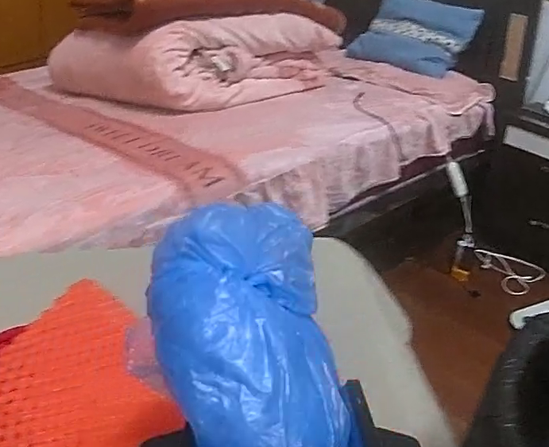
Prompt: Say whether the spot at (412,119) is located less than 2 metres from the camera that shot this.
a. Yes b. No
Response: a

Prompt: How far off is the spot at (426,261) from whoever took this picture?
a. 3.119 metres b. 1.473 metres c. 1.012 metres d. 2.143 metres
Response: b

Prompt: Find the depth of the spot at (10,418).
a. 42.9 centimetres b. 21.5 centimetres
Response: b

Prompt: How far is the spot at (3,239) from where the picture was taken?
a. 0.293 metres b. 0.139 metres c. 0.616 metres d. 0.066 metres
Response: c

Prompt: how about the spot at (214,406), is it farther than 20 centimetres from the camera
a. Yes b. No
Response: b

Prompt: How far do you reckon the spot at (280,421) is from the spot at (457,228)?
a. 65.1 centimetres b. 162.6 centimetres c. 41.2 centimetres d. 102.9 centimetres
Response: b

